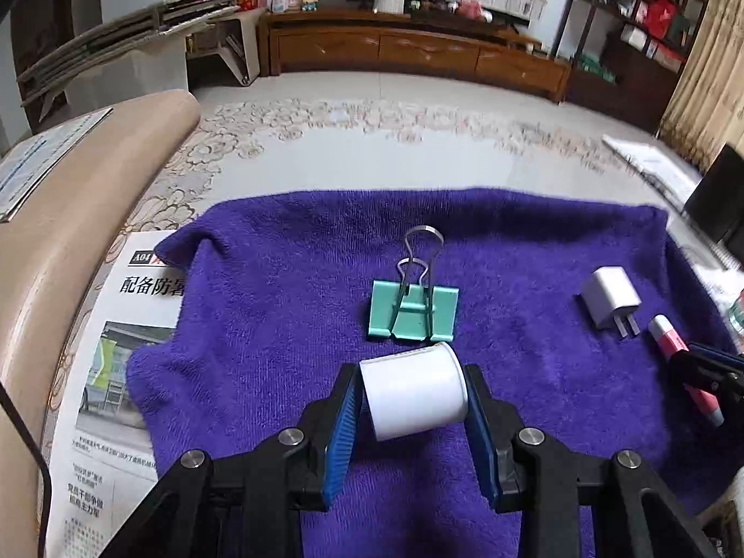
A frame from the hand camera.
Would a robot that believes the green binder clip is further right than the white charger in this view be mistaken?
yes

In the camera's view, should the gripper head right or left to get from the green binder clip to the white charger?
right

